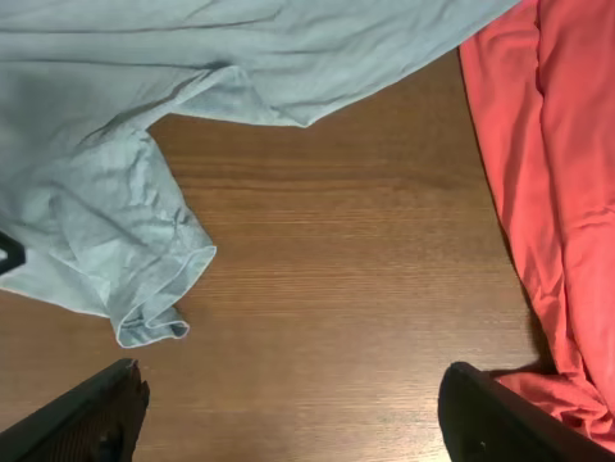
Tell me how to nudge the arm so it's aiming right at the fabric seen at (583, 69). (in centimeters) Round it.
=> Right: 26 centimetres, up: 5 centimetres
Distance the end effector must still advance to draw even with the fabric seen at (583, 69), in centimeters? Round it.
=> 32 centimetres
